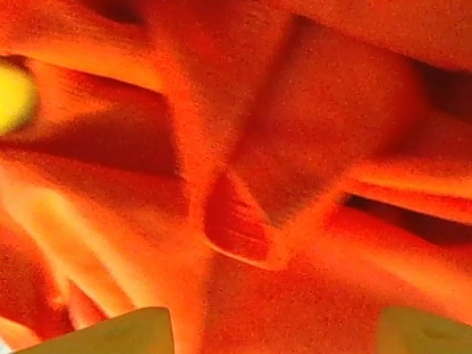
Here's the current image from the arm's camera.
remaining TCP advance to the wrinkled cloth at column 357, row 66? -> 8.6 centimeters
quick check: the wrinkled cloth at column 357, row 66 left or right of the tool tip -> right
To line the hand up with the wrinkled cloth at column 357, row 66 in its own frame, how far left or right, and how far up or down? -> 2.6 centimeters to the right and 2.2 centimeters up
